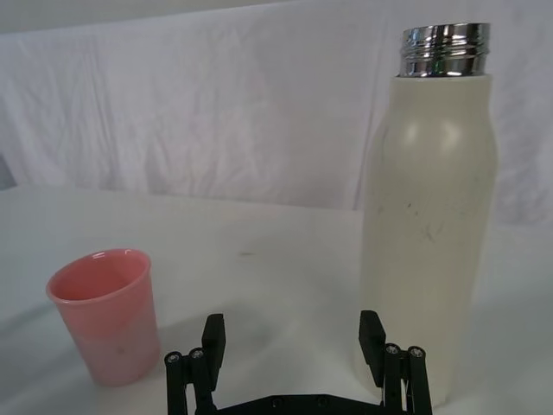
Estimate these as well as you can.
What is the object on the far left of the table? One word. Cup
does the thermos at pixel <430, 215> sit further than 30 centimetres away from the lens No.
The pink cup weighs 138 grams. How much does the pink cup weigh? The pink cup weighs 138 grams.
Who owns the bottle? I can't tell from the photo who owns the bottle.
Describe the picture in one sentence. A pink cup and an open cream bottle stand on a white surface in front of a pale cloth, with black gripper fingers at the bottom edge.
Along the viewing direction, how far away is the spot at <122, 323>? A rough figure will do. 23 centimetres.
